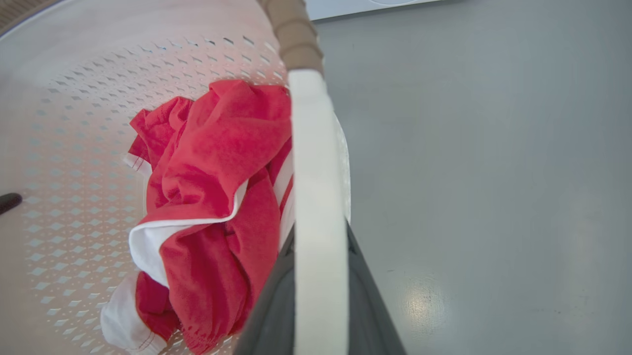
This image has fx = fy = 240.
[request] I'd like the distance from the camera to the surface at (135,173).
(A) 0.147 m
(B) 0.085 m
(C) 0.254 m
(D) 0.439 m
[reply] C
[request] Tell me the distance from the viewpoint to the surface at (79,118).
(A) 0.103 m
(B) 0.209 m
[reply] B
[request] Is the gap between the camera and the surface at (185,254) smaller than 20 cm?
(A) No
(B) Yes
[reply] B
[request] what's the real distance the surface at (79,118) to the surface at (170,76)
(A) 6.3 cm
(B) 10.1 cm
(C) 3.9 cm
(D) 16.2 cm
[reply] B
